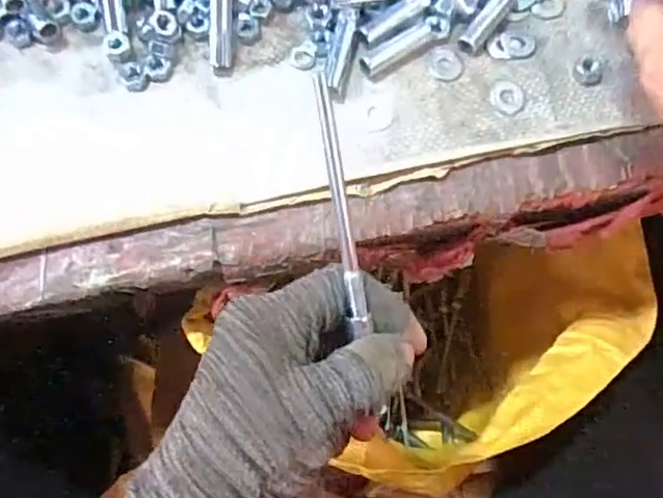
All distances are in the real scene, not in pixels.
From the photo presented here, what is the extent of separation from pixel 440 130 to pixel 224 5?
0.426ft

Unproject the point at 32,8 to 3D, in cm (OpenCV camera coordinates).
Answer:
(-15.5, -12.4, 31.2)

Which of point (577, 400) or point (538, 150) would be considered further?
point (577, 400)

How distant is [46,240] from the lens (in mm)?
300

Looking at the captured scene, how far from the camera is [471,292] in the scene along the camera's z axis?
638 mm

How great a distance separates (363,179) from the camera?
1.047 feet

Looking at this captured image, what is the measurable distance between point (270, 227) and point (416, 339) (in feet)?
0.311

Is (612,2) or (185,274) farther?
(612,2)

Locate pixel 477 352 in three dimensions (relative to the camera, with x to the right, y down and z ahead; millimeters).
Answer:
(146, 104, 631)

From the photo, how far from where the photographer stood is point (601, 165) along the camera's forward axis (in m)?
0.328

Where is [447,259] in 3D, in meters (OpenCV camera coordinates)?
(0.064, 0.006, 0.348)

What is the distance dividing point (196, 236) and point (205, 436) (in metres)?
0.115

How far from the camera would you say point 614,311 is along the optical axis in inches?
18.51

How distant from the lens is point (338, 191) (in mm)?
238

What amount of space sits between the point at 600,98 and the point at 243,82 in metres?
0.191

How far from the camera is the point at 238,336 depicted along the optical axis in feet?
0.794

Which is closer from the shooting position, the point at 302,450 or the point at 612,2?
the point at 302,450

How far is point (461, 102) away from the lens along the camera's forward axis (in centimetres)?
33.1

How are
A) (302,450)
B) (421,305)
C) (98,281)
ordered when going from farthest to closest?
(421,305), (98,281), (302,450)

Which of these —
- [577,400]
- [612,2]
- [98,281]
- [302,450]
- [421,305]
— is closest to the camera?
[302,450]

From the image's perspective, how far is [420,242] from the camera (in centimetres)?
32.8

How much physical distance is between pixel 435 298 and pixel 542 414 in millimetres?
261

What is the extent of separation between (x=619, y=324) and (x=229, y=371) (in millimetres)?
321
